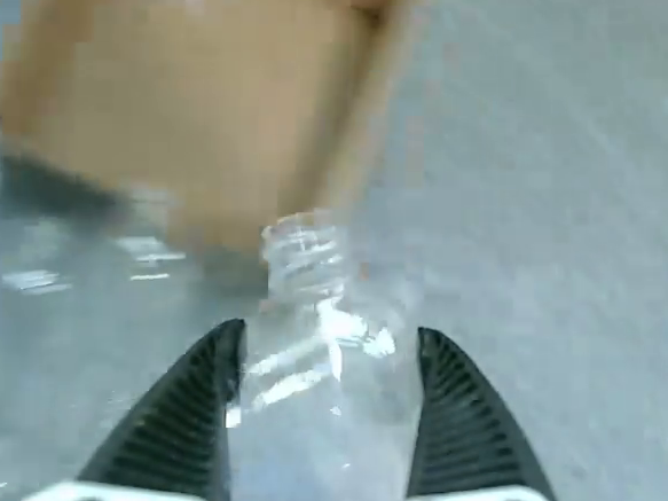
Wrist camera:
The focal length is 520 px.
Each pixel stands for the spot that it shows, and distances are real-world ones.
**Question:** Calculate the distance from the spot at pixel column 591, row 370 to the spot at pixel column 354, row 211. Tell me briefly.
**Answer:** 150 millimetres

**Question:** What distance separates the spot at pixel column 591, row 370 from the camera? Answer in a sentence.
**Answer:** The camera is 270 millimetres from the spot at pixel column 591, row 370.

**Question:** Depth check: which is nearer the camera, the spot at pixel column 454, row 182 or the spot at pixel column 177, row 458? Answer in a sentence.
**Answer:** The spot at pixel column 177, row 458 is nearer the lens.

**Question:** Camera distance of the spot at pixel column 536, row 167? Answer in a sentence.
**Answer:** The spot at pixel column 536, row 167 sits about 281 millimetres away.

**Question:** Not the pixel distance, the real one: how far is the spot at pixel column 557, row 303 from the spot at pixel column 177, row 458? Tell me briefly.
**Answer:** About 236 millimetres apart.

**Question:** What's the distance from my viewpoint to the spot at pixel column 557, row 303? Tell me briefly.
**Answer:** Depth: 272 millimetres.

